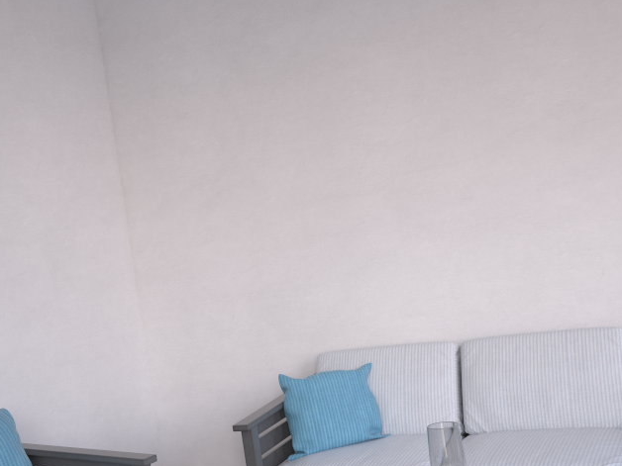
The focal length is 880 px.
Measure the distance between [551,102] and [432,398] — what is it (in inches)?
52.2

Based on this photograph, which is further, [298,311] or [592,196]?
[298,311]

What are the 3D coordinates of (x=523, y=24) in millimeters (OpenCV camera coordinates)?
(887, -874, 3730)

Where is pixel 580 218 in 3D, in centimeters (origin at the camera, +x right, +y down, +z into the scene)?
(111, -6, 367)

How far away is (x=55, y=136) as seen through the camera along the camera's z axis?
4.22 metres

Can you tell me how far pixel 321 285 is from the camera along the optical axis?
417 cm

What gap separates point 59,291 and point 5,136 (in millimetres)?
759

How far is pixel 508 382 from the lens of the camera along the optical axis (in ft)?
11.6

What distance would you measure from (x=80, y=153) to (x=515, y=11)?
2.17 meters

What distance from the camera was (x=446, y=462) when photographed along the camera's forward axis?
84.6 inches

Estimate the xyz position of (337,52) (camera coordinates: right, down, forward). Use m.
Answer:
(0.12, -0.83, 4.09)

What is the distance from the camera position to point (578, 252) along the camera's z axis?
12.1 ft

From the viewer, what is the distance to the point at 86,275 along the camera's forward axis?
4.28m

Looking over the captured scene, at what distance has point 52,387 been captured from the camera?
3953mm

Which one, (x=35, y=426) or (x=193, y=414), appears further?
(x=193, y=414)

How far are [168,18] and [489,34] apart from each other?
165 centimetres

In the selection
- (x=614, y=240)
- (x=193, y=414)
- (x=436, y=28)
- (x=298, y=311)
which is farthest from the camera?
(x=193, y=414)

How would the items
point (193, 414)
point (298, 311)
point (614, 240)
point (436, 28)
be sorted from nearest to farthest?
point (614, 240)
point (436, 28)
point (298, 311)
point (193, 414)

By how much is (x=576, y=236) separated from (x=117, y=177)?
2340 mm

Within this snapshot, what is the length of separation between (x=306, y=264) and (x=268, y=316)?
0.33 metres

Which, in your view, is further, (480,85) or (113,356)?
(113,356)

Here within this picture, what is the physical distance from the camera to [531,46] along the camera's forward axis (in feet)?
12.2

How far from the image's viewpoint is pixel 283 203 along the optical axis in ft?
13.9
